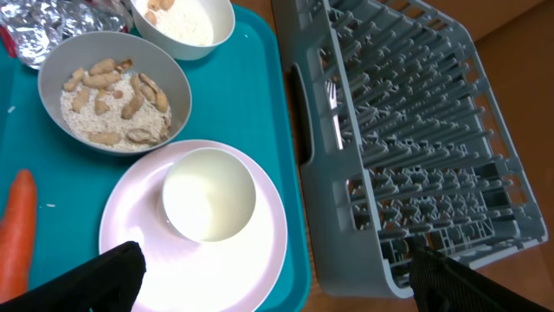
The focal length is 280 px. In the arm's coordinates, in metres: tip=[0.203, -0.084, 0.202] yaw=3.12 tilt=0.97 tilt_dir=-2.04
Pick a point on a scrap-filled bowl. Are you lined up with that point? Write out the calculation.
Scrap-filled bowl: pixel (124, 121)
Going straight down, the gripper lands at: (155, 262)
Gap right in the picture ≈ -0.052 m
Gap up in the picture ≈ 0.128 m
Picture right, in the arm's axes = (cos(yaw), sin(yaw)) = (cos(3.12), sin(3.12)) = (-1.000, 0.022)
Picture up, in the arm's axes = (-sin(yaw), cos(yaw)) = (-0.022, -1.000)
Move = gap right * picture right + gap up * picture up = -0.052 * (-1.000, 0.022) + 0.128 * (-0.022, -1.000) = (0.049, -0.129) m
New position = tip + move = (0.203, -0.084) + (0.049, -0.129) = (0.252, -0.213) m
Length of the move = sqrt(0.049^2 + (-0.129)^2) = 0.138 m
Lined up (within 0.02 m)? 0.138 >= 0.02, so no
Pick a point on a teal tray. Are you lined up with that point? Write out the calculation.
Teal tray: pixel (239, 116)
Going straight down, the gripper lands at: (155, 262)
Gap right in the picture ≈ 0.074 m
Gap up in the picture ≈ 0.178 m
Picture right, in the arm's axes = (cos(yaw), sin(yaw)) = (cos(3.12), sin(3.12)) = (-1.000, 0.022)
Picture up, in the arm's axes = (-sin(yaw), cos(yaw)) = (-0.022, -1.000)
Move = gap right * picture right + gap up * picture up = 0.074 * (-1.000, 0.022) + 0.178 * (-0.022, -1.000) = (-0.078, -0.176) m
New position = tip + move = (0.203, -0.084) + (-0.078, -0.176) = (0.125, -0.260) m
Length of the move = sqrt((-0.078)^2 + (-0.176)^2) = 0.193 m
Lined up (within 0.02 m)? 0.193 >= 0.02, so no
